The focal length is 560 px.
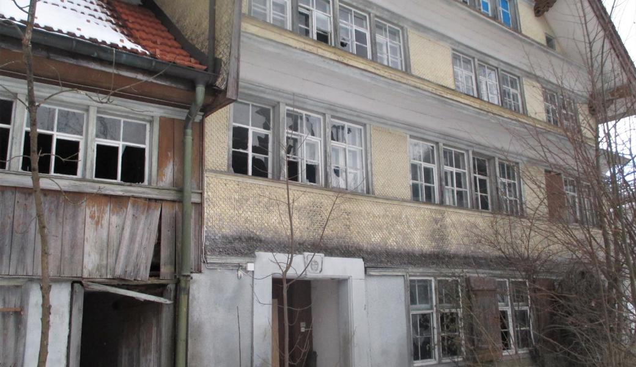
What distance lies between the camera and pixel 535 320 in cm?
1179

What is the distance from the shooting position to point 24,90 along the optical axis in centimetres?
715

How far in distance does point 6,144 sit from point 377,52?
7.20m

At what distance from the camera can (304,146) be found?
9.99m

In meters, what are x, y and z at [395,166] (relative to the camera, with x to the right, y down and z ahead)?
(1.57, -0.35, 11.20)

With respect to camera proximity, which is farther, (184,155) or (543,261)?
(543,261)

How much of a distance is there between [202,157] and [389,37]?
559cm

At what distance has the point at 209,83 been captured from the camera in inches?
310

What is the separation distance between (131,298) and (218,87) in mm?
3451

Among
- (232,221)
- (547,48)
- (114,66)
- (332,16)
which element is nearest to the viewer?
(114,66)

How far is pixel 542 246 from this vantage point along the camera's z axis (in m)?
13.0

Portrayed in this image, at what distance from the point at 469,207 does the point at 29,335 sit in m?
9.27

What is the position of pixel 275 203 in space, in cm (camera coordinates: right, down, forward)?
(-70, 34, 912)

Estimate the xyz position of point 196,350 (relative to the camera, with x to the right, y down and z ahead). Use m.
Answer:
(-1.66, 2.28, 7.62)

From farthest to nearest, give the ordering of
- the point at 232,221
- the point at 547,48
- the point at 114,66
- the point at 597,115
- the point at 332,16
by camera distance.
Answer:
the point at 547,48
the point at 332,16
the point at 232,221
the point at 114,66
the point at 597,115

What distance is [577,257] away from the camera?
6.22m

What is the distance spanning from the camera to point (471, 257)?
12.0m

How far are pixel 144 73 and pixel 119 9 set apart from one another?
2181 mm

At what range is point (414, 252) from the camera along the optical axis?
35.9 feet

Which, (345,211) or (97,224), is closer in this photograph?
(97,224)

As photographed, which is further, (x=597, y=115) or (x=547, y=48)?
(x=547, y=48)

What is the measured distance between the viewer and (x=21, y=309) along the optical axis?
259 inches

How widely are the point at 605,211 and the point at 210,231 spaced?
5178mm
